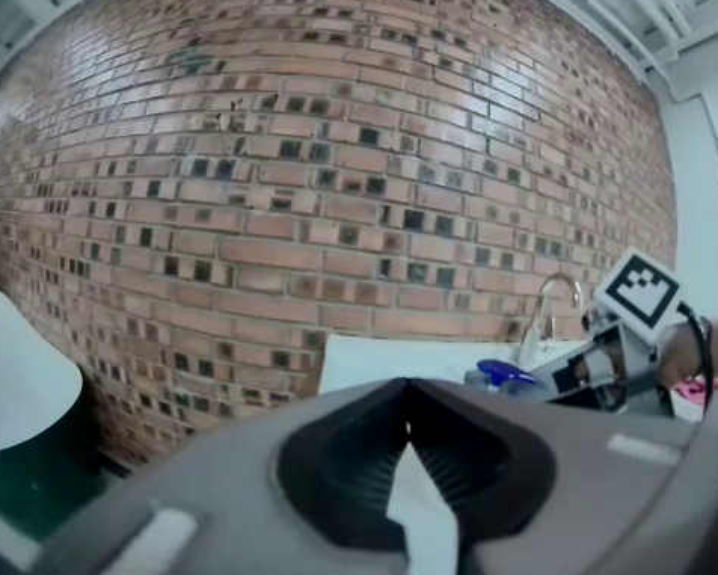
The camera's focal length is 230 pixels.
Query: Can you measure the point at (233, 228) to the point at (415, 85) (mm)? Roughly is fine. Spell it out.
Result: five hundred sixty-six millimetres
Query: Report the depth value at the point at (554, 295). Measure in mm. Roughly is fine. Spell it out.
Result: five hundred twenty-eight millimetres
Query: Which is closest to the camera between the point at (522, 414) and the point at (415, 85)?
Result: the point at (522, 414)
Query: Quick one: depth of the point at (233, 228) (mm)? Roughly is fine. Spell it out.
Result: four hundred seventy-eight millimetres
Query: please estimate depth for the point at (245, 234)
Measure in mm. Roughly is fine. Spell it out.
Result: four hundred eighty-two millimetres
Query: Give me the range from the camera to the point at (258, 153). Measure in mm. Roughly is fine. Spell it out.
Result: four hundred fifty-five millimetres
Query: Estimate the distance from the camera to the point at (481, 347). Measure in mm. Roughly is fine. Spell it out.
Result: five hundred twenty-four millimetres
